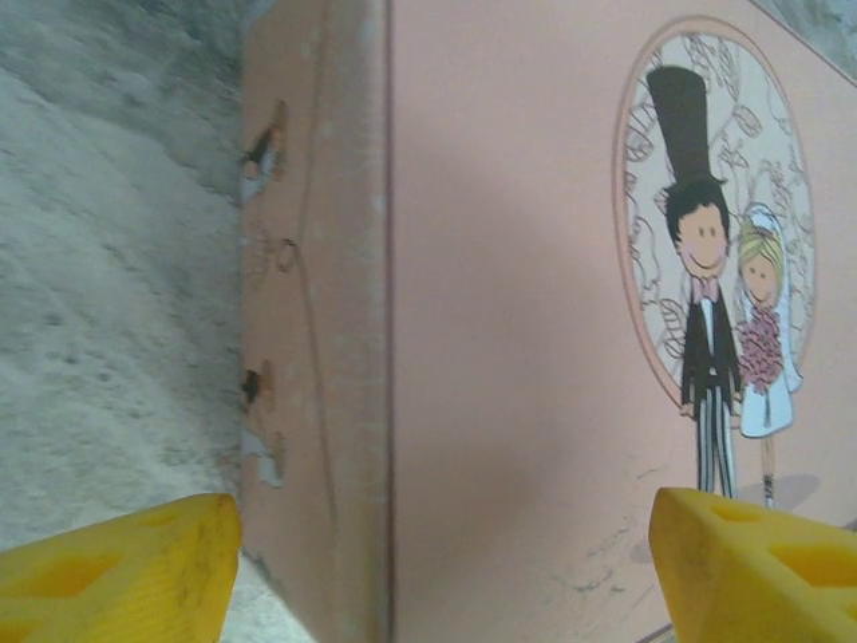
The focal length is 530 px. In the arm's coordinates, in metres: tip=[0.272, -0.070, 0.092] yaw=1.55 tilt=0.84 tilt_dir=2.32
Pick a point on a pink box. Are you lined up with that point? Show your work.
Pink box: at (522, 315)
Where the gripper would land if it went straight down: (436, 516)
Offset right in the picture ≈ 0.010 m
Offset up in the picture ≈ 0.035 m
Picture right, in the arm's axes = (cos(yaw), sin(yaw)) = (cos(1.55), sin(1.55)) = (0.021, 1.000)
Picture up, in the arm's axes = (-sin(yaw), cos(yaw)) = (-1.000, 0.021)
Move = offset right × picture right + offset up × picture up = 0.010 × (0.021, 1.000) + 0.035 × (-1.000, 0.021) = (-0.035, 0.011) m
New position = tip + move = (0.272, -0.070) + (-0.035, 0.011) = (0.237, -0.059) m
Length of the move = √((-0.035)² + 0.011²) = 0.037 m
Lined up (within 0.02 m)? 0.037 ≥ 0.02, so no
